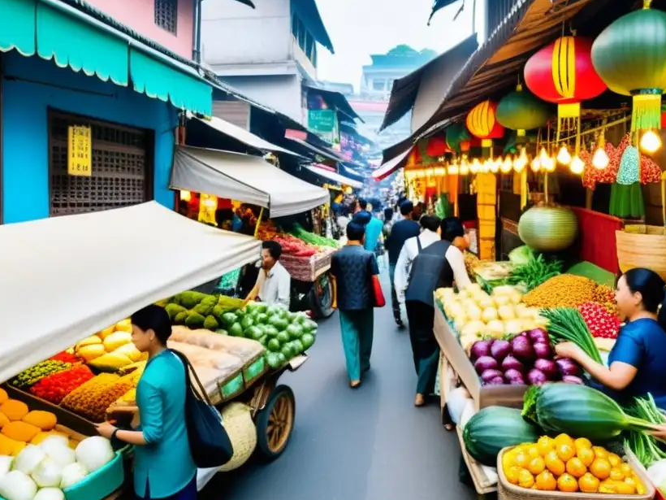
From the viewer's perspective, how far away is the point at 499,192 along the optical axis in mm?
10907

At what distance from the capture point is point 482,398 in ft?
12.8

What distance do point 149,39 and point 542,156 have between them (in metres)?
6.28

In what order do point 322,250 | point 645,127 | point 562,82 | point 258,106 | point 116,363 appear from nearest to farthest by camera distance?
point 645,127 < point 562,82 < point 116,363 < point 322,250 < point 258,106

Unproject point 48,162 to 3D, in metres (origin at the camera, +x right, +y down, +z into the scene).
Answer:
(-3.06, -0.95, 5.87)

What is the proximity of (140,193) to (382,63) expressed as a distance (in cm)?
5285

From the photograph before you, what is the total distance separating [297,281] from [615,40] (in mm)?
8123

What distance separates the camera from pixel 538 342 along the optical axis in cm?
418

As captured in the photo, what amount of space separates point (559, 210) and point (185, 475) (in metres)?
5.04

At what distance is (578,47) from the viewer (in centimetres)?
337

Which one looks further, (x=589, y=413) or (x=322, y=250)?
(x=322, y=250)

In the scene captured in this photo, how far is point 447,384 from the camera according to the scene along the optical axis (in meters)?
5.51

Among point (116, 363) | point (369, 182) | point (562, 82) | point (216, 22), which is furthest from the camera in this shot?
point (369, 182)

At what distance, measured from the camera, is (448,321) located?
5.49m

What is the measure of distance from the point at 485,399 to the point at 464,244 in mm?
3310

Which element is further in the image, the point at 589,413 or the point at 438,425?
the point at 438,425

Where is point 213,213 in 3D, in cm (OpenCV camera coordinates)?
(-220, -68, 1002)

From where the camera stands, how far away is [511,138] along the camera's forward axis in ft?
24.3

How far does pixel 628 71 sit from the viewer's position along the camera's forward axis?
2.72 m

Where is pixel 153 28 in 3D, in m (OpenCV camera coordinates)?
(-3.12, -3.84, 9.37)

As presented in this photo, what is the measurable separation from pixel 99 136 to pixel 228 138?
15.2 ft

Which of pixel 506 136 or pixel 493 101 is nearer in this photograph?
pixel 493 101

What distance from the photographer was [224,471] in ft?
15.1
